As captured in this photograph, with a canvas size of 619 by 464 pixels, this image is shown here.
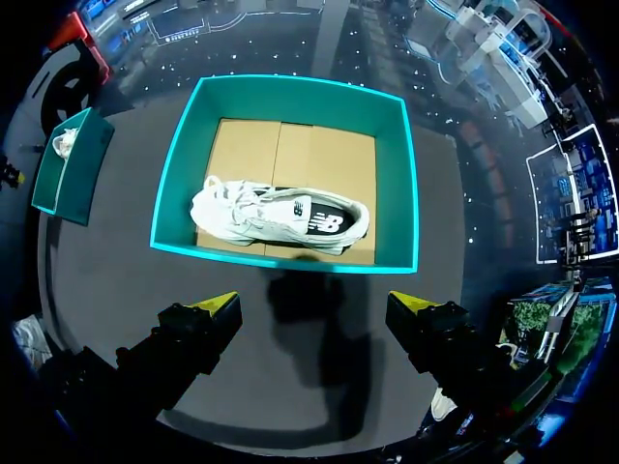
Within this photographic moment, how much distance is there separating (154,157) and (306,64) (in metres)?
0.468

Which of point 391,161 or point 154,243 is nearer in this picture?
point 154,243

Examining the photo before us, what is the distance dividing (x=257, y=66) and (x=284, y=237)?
0.491 meters

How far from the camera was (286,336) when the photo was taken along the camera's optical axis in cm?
34.9

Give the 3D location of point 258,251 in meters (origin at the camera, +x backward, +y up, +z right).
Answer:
(-0.363, -0.052, -0.101)

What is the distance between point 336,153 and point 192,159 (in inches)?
11.07

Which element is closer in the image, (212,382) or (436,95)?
(212,382)

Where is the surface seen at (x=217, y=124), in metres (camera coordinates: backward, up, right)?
(-0.377, 0.217, -0.212)

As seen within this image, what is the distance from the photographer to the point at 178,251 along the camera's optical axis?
0.218m

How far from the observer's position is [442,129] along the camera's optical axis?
0.477 m

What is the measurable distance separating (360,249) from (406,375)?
0.353m

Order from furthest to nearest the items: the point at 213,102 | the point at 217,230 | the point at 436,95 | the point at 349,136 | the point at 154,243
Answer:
the point at 436,95, the point at 349,136, the point at 213,102, the point at 217,230, the point at 154,243

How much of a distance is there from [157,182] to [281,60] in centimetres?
46.0

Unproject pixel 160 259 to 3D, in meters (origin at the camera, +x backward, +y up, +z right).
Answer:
(-0.336, -0.076, -0.322)

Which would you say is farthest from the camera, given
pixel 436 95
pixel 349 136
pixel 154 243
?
pixel 436 95

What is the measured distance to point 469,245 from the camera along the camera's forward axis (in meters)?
0.433

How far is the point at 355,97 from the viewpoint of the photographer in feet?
1.011

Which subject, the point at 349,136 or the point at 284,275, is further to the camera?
the point at 349,136

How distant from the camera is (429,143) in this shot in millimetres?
458

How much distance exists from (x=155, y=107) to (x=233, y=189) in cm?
43.0

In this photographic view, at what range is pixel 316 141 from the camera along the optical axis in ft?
1.332

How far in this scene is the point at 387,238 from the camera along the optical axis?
346mm

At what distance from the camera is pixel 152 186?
0.354 meters
